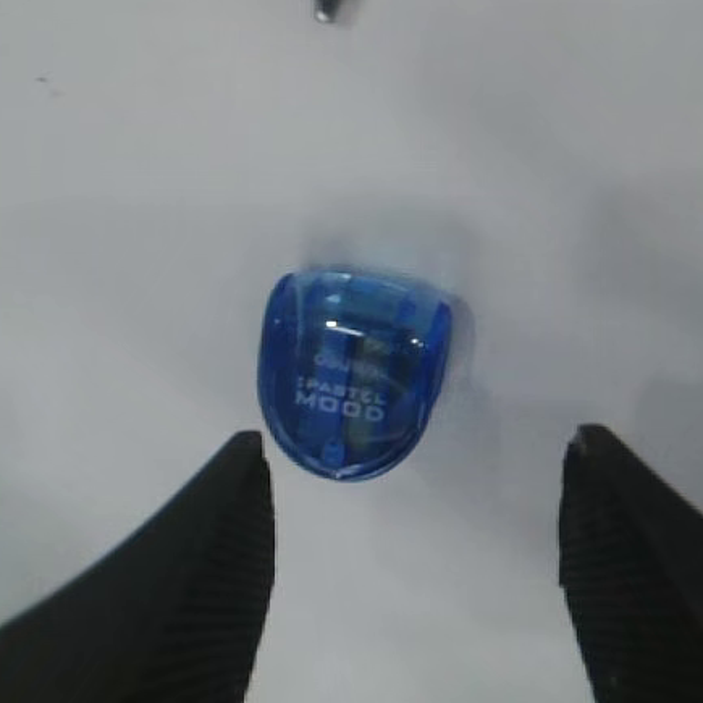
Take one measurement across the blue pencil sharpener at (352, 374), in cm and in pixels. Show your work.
Physical span ≈ 3.6 cm
Opposite edges: (257, 364), (442, 384)
Apparent span = √((442 − 257)² + (384 − 364)²) = 186 px
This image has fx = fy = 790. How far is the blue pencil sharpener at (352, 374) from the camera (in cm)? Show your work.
Depth = focal length × physical span ÷ apparent span = 790 × 3.6 ÷ 186 = 15.3 cm
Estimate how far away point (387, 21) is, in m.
0.15
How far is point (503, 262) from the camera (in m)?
0.16
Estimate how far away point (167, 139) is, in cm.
17.0
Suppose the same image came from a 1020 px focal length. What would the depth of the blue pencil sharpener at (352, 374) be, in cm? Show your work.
Depth = focal length × physical span ÷ apparent span = 1020 × 3.6 ÷ 186 = 19.7 cm
